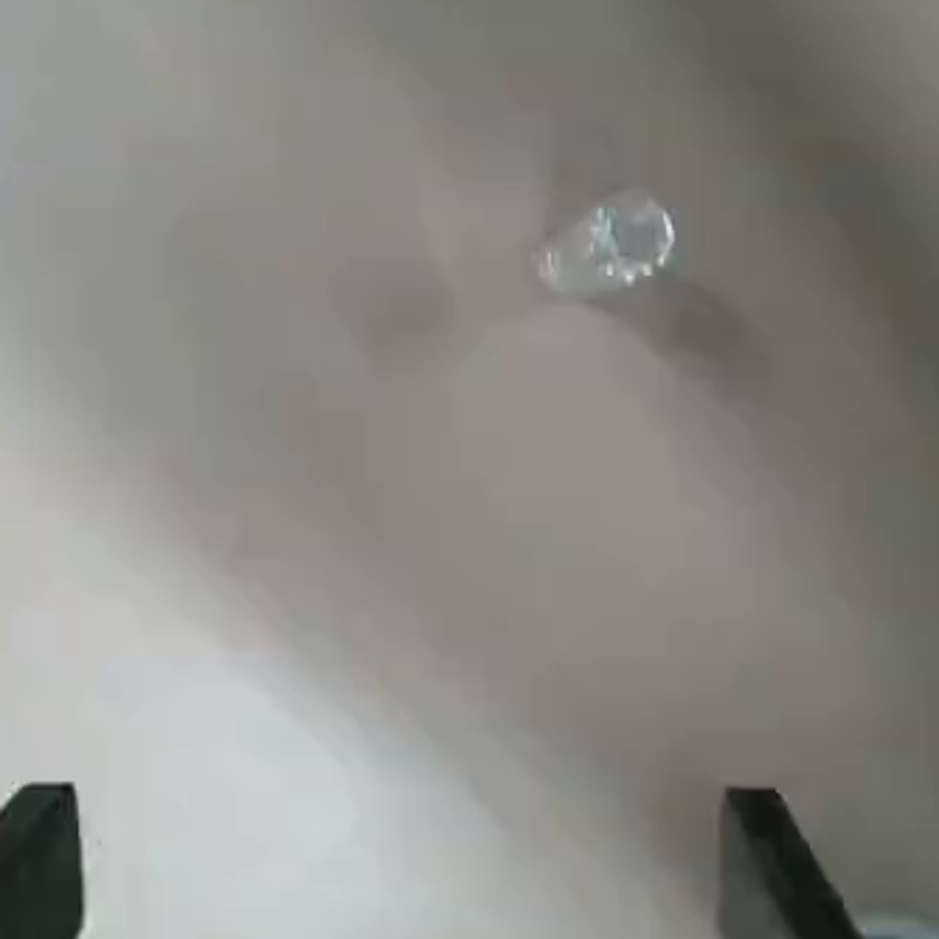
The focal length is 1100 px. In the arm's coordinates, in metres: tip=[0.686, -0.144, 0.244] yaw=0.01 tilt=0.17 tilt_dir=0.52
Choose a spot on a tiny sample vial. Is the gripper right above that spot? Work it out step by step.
Tiny sample vial: pixel (608, 245)
Spot straight below the gripper: (355, 558)
Gap right in the picture ≈ 0.094 m
Gap up in the picture ≈ 0.114 m
Picture right, in the arm's axes = (cos(yaw), sin(yaw)) = (cos(0.01), sin(0.01)) = (1.000, 0.010)
Picture up, in the arm's axes = (-sin(yaw), cos(yaw)) = (-0.010, 1.000)
Move = gap right × picture right + gap up × picture up = 0.094 × (1.000, 0.010) + 0.114 × (-0.010, 1.000) = (0.093, 0.115) m
Goal = tip + move = (0.686, -0.144) + (0.093, 0.115) = (0.779, -0.029) m
Length of the move = √(0.093² + 0.115²) = 0.148 m
Lined up (within 0.02 m)? 0.148 ≥ 0.02, so no
